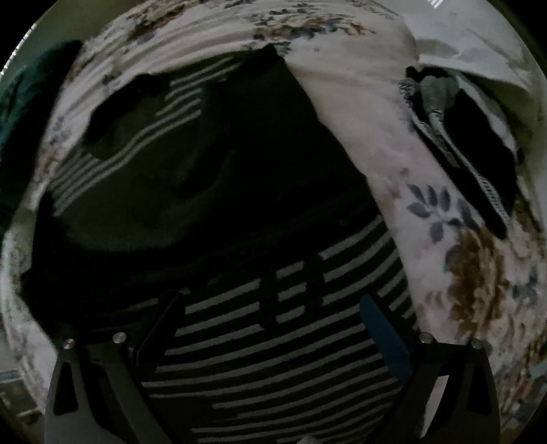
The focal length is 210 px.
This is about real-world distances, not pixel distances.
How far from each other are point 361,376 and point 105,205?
0.344 m

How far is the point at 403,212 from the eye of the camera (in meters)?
0.176

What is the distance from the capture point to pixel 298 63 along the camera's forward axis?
0.202 m

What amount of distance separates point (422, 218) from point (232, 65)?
0.949 feet

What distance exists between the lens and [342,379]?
0.495ft

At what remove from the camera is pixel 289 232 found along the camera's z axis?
175mm

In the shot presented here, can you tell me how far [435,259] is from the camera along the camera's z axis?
0.166 meters

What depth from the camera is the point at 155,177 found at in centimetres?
19.7

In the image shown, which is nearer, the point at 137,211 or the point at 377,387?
the point at 377,387

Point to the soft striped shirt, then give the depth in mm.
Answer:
[273,341], 164 mm

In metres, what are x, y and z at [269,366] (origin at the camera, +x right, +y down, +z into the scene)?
(-0.003, 0.121, 0.160)

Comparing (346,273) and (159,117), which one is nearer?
(346,273)

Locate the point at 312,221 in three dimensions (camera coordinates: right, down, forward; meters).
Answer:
(0.034, -0.009, 0.174)

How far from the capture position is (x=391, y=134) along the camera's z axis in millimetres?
184

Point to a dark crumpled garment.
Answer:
(471, 143)

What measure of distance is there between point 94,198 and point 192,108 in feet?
0.587

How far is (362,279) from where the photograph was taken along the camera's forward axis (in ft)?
0.538

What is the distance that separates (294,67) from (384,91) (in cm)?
11.6

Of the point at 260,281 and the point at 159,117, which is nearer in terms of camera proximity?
the point at 260,281
